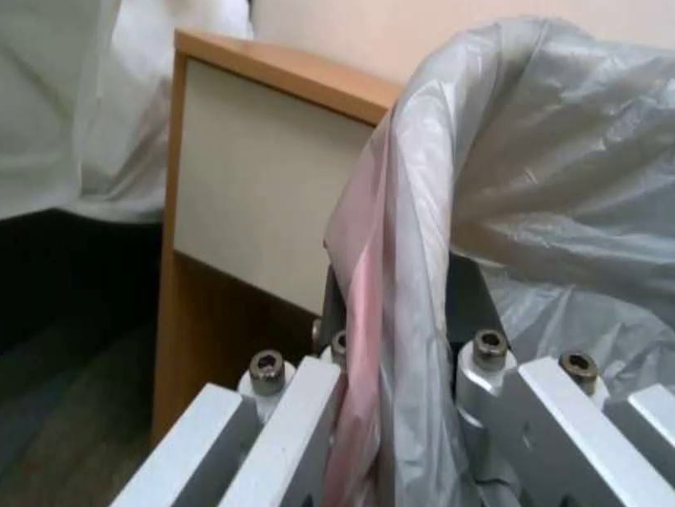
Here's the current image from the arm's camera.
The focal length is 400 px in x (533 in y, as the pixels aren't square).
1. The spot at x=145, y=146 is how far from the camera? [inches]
17.1
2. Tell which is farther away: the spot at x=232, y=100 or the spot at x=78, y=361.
spot at x=78, y=361
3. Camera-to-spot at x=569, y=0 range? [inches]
21.3
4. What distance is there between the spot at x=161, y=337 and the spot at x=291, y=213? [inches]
8.0
